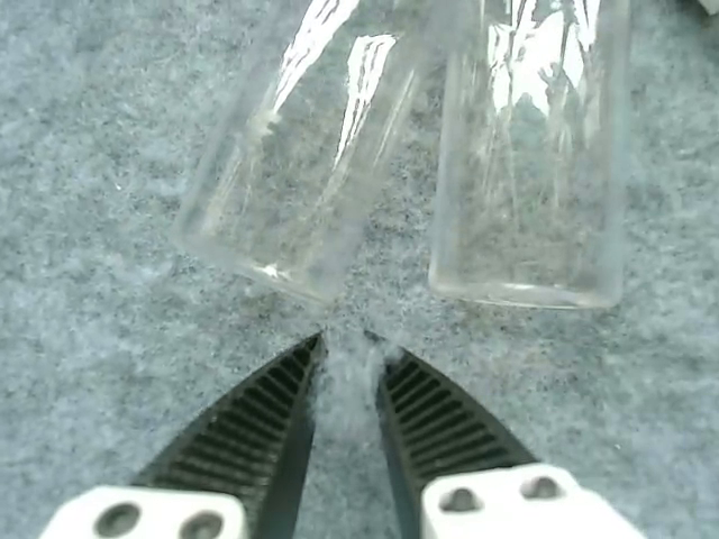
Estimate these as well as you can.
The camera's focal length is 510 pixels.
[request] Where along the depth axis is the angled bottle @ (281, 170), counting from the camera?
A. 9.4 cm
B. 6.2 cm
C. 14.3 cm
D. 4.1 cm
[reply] C
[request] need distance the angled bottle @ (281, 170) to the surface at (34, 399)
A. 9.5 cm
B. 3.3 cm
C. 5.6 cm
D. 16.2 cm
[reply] A
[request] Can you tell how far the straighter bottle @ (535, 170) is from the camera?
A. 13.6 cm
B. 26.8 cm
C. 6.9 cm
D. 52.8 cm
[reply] A
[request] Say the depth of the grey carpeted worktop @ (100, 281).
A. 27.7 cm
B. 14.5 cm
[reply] B
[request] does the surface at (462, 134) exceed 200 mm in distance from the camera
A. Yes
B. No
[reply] B
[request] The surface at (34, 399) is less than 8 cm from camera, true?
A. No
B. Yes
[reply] A
